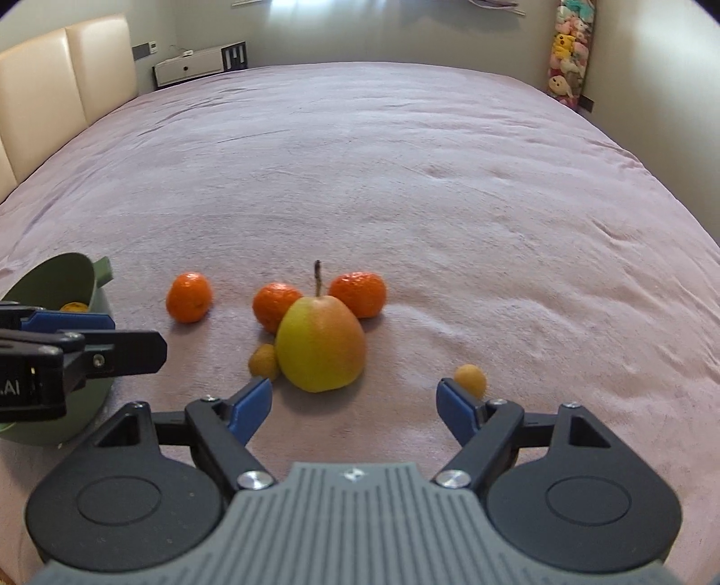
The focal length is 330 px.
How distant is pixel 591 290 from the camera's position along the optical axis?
0.297m

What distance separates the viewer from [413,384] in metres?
0.242

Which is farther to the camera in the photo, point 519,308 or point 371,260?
point 371,260

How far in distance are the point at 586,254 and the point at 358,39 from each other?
6.865 ft

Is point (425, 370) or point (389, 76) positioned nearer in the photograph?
point (425, 370)

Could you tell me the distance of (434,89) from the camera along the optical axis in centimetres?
82.6

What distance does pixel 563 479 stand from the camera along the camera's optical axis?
0.051m

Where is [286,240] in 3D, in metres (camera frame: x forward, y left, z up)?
(0.356, 0.073, 0.068)

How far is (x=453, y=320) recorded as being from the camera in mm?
279

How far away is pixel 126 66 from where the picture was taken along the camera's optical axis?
1074mm

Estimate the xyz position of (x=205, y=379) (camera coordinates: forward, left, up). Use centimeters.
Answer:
(24.9, 11.9, -6.1)

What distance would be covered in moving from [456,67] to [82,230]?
7.400 ft

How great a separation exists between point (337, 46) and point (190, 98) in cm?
125.7

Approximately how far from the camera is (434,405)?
9.09 inches

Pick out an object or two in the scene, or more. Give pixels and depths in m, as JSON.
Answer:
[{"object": "pear", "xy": [321, 349], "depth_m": 0.214}, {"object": "bed", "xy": [405, 188], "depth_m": 0.422}]

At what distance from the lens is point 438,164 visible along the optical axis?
47.6 centimetres

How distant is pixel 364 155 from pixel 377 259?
25.0 cm

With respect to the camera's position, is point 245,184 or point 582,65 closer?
point 245,184
